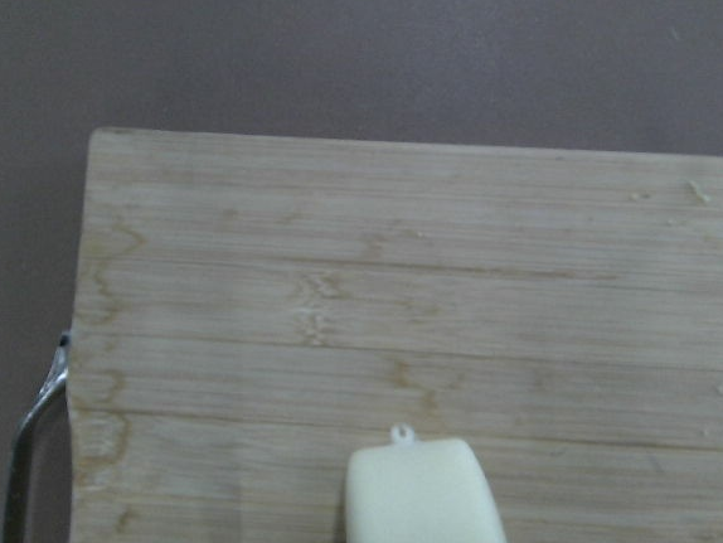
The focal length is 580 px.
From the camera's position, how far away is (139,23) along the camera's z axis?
0.20 m

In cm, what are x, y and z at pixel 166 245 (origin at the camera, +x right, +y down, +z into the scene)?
(-5.8, -0.8, 17.5)

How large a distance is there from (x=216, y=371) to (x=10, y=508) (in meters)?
0.08

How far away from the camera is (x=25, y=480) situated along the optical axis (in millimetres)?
183

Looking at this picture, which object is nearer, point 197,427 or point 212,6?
point 197,427

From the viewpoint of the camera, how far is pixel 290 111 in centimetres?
19.8

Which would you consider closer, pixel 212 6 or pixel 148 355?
pixel 148 355

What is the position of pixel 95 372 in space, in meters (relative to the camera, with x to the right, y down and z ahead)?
(-0.078, 0.030, 0.170)

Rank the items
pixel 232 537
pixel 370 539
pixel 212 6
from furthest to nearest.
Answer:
pixel 212 6
pixel 232 537
pixel 370 539

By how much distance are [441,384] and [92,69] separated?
158 mm

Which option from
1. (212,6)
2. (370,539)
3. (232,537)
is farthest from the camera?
(212,6)

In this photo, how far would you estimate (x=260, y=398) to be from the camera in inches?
6.65

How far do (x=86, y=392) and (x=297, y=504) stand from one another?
0.230ft

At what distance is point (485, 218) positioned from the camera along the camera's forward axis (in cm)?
17.5

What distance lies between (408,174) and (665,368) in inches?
3.70

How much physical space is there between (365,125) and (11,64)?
0.410 ft

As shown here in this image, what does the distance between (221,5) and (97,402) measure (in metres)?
0.14

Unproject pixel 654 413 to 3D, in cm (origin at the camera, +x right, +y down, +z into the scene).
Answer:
(8.4, 4.1, 16.8)

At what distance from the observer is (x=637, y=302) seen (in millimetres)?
172

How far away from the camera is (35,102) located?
0.654 ft

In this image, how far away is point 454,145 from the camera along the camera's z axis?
0.588 feet

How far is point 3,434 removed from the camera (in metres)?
0.19

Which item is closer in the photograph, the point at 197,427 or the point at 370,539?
the point at 370,539
